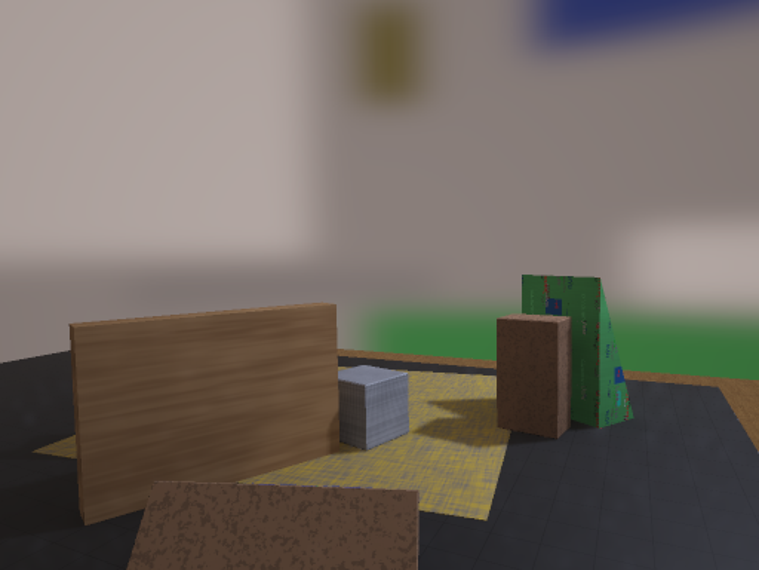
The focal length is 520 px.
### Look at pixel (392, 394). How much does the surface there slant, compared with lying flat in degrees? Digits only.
90

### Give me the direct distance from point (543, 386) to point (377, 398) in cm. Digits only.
16.1

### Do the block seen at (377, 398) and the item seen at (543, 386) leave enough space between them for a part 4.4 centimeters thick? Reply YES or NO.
YES

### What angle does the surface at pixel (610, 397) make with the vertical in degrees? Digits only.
0

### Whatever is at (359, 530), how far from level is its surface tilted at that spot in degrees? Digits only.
50

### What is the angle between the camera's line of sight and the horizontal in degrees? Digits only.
4

